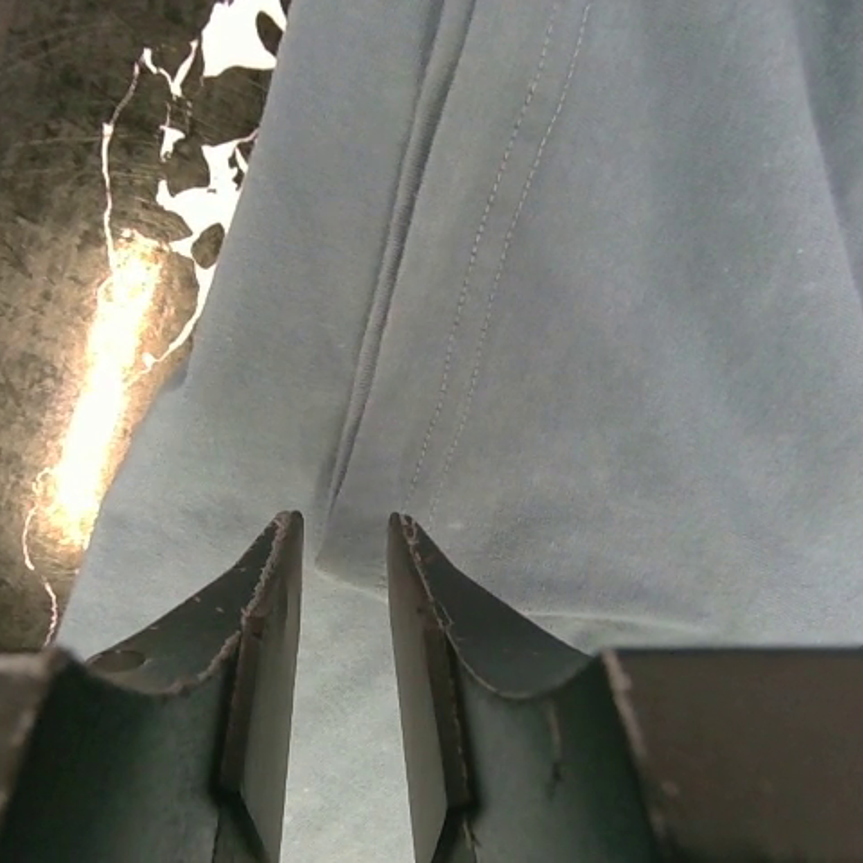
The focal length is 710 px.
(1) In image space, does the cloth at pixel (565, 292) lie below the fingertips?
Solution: No
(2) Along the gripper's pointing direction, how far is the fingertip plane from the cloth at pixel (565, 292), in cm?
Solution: 3.2 cm
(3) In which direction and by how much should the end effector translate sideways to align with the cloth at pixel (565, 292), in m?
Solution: Right by 0.045 m
